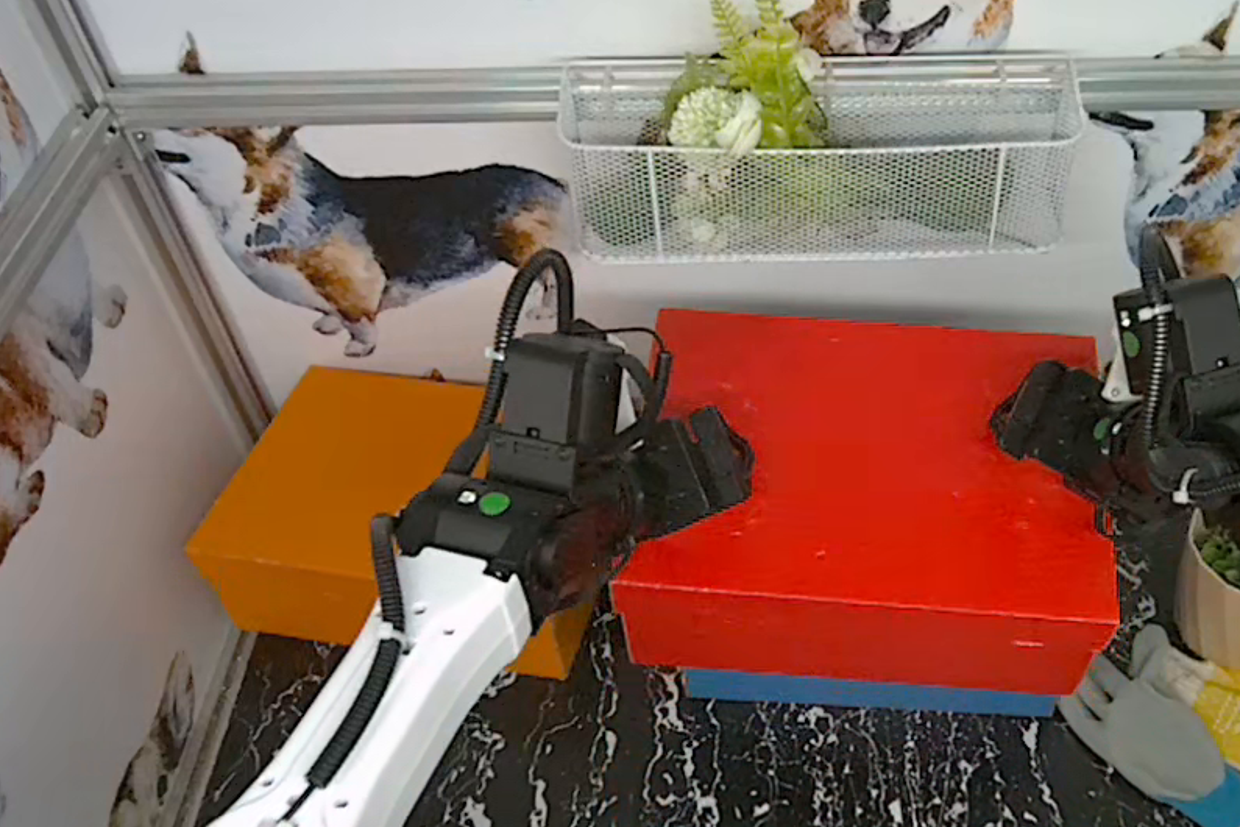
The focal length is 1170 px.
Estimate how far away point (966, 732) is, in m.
1.030
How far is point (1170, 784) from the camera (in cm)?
97.9
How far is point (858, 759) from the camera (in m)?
1.013
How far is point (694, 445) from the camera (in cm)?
74.1
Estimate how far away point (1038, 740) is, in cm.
102.3
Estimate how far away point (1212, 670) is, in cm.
105.3
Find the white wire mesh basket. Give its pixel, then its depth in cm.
(967, 155), 85.7 cm
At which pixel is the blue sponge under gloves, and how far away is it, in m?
(1234, 804), 0.974 m
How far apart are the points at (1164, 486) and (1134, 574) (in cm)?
53.6
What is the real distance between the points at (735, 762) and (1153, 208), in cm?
63.0
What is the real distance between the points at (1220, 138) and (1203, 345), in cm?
47.6
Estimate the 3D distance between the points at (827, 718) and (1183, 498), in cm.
49.9
